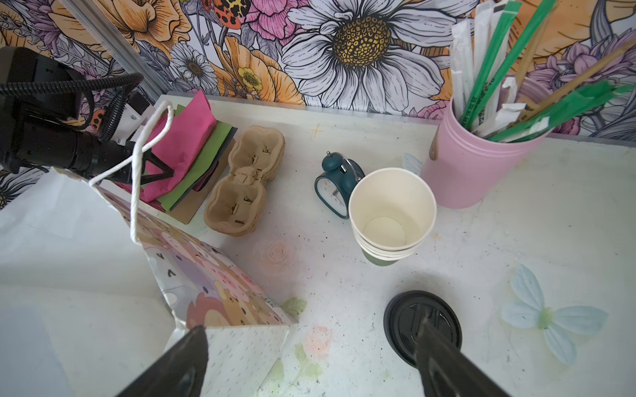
### Between the surface at (95, 273) and the surface at (392, 30), what's the distance?
52.8 cm.

### From the camera, how far is the surface at (71, 18)?
51.0 cm.

### Estimate the distance from the camera to the surface at (95, 273).
27.0 cm.

### Give me the range from the camera to the surface at (64, 77).
28.3 cm.

### How do the surface at (469, 43) and the surface at (392, 30) compare, which is closer to the camera?
The surface at (469, 43).

### Give the 3D distance separating the surface at (64, 77) and the surface at (357, 335).
51.1 cm.

### Depth of the surface at (455, 17) from the viewer?
31.7 cm.

